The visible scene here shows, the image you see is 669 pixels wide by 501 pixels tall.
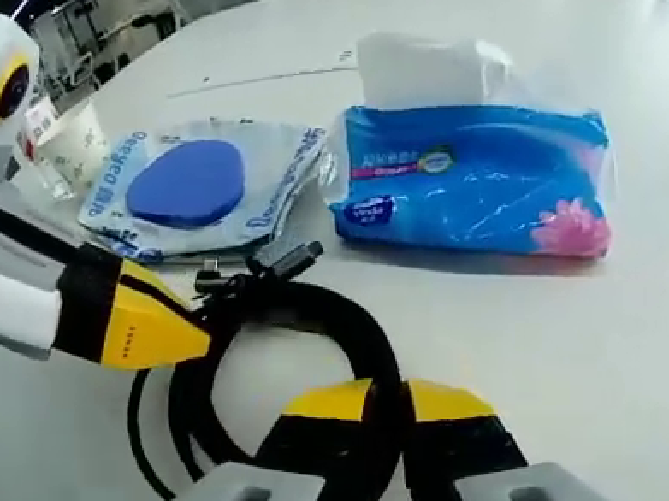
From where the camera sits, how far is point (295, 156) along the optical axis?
0.237 m

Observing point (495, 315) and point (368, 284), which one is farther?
point (368, 284)

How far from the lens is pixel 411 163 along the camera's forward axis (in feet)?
0.592

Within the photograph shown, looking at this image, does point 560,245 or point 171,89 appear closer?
point 560,245

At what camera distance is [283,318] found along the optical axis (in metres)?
0.171

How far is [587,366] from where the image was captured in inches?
4.63

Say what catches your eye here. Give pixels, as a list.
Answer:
- black cable coil (283,334)

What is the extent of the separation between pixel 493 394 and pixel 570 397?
33mm

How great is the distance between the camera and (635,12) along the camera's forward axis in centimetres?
35.5

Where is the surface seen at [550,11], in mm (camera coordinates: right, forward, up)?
(308, 375, 350)

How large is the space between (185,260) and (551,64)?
35.6cm

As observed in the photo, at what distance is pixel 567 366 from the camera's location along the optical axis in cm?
12.1

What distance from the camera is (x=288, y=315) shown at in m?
0.170

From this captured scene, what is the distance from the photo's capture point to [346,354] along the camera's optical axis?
0.152m

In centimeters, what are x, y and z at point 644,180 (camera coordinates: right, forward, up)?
(19.1, 16.2, 4.0)

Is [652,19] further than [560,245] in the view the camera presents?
Yes

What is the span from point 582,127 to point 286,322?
0.168 meters

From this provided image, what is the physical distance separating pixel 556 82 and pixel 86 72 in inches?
194.29
